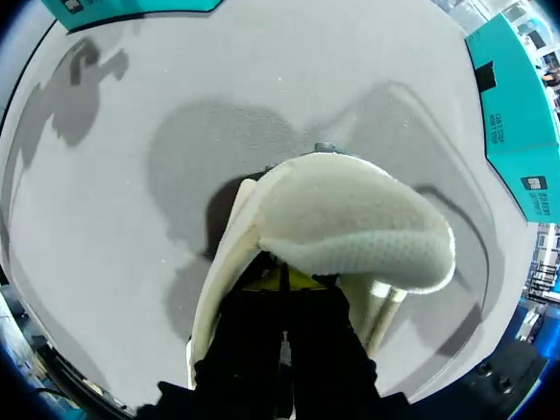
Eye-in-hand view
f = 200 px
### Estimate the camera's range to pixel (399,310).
about 167mm

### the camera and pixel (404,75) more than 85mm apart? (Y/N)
Y

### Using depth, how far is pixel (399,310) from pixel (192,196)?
about 222mm

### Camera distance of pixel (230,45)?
about 136mm

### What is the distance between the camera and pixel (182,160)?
about 140mm

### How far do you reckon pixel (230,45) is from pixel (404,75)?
about 183mm

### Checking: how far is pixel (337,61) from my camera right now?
about 146mm

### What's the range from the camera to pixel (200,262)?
about 146mm

